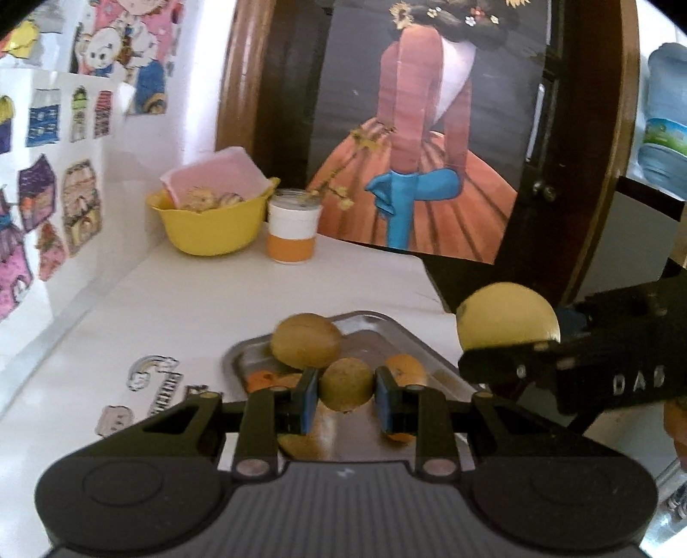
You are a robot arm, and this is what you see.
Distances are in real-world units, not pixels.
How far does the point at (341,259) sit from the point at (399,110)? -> 17.7 in
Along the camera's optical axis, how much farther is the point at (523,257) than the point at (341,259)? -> 14.0 in
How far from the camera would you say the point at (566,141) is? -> 27.1 in
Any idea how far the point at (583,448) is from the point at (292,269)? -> 18.1 in
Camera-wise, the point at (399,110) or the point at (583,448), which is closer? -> the point at (583,448)
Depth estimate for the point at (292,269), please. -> 19.1 in
